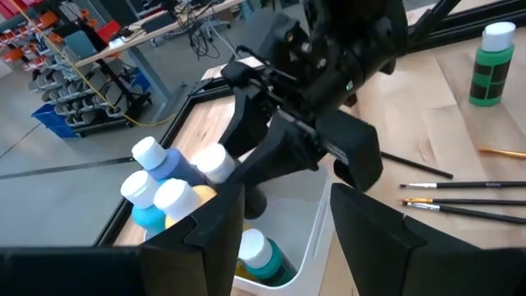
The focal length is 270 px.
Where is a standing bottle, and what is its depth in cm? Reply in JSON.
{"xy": [491, 55], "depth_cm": 30.5}
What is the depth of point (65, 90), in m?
2.652
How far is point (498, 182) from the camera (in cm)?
27.2
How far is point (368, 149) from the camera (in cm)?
16.9
